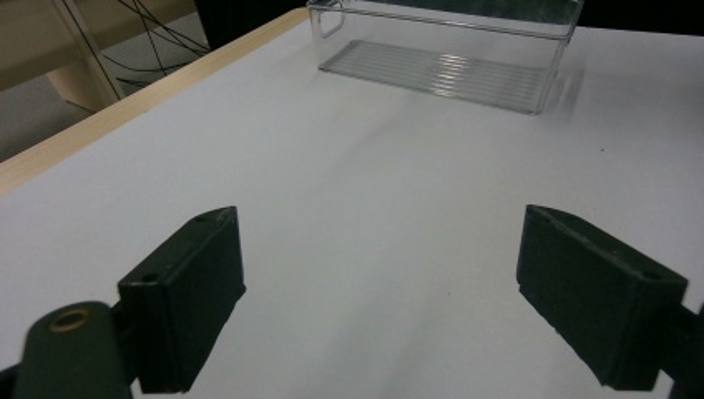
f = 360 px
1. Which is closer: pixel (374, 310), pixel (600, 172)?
pixel (374, 310)
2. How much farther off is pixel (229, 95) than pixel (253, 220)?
approx. 140 millimeters
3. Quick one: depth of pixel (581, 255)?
approx. 78 millimeters
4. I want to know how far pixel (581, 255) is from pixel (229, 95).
approx. 396 millimeters
